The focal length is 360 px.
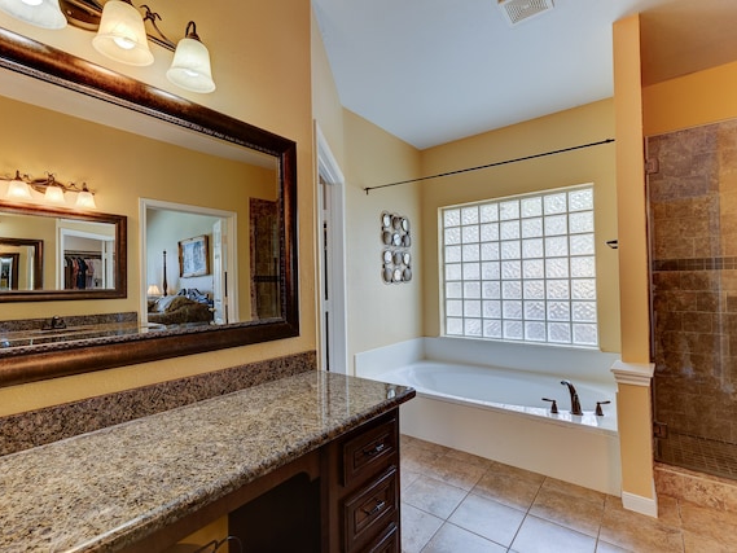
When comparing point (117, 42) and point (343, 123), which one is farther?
point (343, 123)

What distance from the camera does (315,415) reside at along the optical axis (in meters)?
1.07

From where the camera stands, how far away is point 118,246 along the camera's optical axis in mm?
1073

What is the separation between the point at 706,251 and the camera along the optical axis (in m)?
2.47

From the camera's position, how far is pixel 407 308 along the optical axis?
3730mm

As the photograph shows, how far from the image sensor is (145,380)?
1080mm

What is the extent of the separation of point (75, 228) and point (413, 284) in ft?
10.3

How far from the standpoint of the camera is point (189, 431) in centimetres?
95

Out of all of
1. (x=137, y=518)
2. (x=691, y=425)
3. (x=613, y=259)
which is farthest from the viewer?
(x=613, y=259)

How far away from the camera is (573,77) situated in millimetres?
2599

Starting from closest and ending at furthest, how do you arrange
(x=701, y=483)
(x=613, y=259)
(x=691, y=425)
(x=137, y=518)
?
1. (x=137, y=518)
2. (x=701, y=483)
3. (x=691, y=425)
4. (x=613, y=259)

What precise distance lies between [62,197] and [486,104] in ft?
9.73

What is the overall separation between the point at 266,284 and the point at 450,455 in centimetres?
190

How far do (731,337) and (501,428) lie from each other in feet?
5.39

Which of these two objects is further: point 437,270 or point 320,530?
point 437,270

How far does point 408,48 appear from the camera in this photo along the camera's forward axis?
2.23m

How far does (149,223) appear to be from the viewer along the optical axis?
45.2 inches

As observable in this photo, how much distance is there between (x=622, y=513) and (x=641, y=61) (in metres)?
2.75

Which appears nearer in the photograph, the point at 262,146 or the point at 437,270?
the point at 262,146

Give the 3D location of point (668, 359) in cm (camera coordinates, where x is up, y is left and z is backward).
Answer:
(-59, -213, -255)

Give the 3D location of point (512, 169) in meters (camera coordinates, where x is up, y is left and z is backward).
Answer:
(1.03, -1.37, -3.41)

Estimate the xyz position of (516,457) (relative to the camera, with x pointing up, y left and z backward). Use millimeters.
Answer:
(-1192, -968, -2349)

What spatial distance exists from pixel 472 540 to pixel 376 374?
164 centimetres
